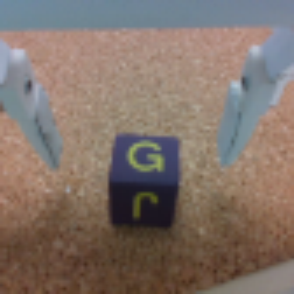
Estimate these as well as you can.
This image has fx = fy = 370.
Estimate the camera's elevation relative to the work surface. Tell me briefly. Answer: The camera is 17.0 cm above the work surface.
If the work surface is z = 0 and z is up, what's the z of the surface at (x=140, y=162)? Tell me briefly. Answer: Measured up from the work surface, the surface at (x=140, y=162) is at 3.6 cm.
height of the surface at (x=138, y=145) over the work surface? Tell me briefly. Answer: The surface at (x=138, y=145) is 3.6 cm above the work surface.
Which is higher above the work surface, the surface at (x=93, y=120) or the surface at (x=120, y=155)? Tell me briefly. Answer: Of the surface at (x=93, y=120) and the surface at (x=120, y=155), the surface at (x=120, y=155) is higher.
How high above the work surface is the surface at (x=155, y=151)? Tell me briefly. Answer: Relative to the work surface, the height of the surface at (x=155, y=151) is 3.6 cm.
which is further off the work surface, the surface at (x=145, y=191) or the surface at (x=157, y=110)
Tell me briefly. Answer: The one that's higher is the surface at (x=145, y=191).
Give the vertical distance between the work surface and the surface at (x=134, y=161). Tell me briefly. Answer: Relative to the work surface, the height of the surface at (x=134, y=161) is 3.6 cm.
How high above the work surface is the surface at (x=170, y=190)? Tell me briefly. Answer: Relative to the work surface, the height of the surface at (x=170, y=190) is 3.3 cm.
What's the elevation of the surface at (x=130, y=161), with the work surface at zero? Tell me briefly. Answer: Measured up from the work surface, the surface at (x=130, y=161) is at 3.6 cm.
